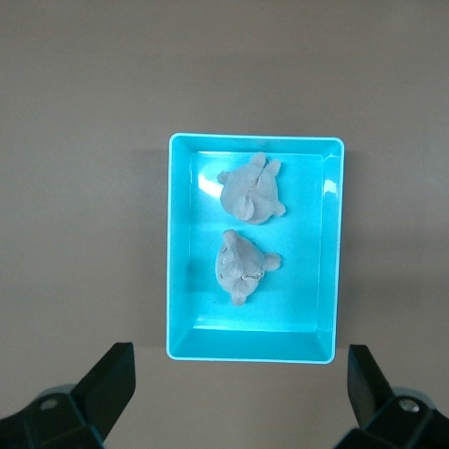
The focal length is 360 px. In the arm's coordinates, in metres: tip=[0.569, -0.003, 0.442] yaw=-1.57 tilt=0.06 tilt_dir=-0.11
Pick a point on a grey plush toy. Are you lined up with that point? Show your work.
Grey plush toy: at (240, 266)
Where the gripper would land: (256, 262)
Offset right in the picture ≈ -0.021 m
Offset up in the picture ≈ -0.002 m
Picture right, in the arm's axes = (cos(yaw), sin(yaw)) = (cos(-1.57), sin(-1.57)) = (0.001, -1.000)
Picture up, in the arm's axes = (-sin(yaw), cos(yaw)) = (1.000, 0.001)
Move = offset right · picture right + offset up · picture up = -0.021 · (0.001, -1.000) + (-0.002) · (1.000, 0.001) = (-0.002, 0.021) m
Target = tip + move = (0.569, -0.003) + (-0.002, 0.021) = (0.567, 0.018) m
Length of the move = √((-0.002)² + 0.021²) = 0.021 m
Lined up (within 0.02 m)? 0.021 ≥ 0.02, so no
